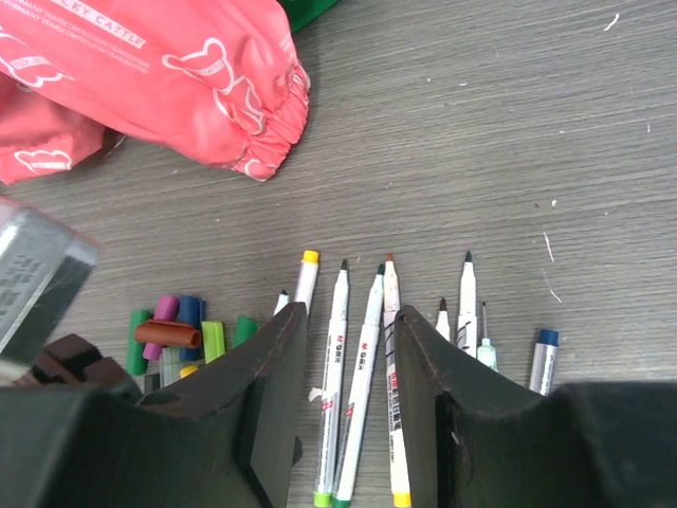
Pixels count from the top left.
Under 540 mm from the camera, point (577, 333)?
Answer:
yes
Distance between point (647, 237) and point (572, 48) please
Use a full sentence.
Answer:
The distance separating point (647, 237) and point (572, 48) is roughly 11.7 cm.
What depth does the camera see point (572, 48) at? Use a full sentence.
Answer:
Point (572, 48) has a depth from the camera of 25.7 cm.
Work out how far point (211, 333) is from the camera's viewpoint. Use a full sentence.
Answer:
From the lens, point (211, 333) is about 27.8 cm away.
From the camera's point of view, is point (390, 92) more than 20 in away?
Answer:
no
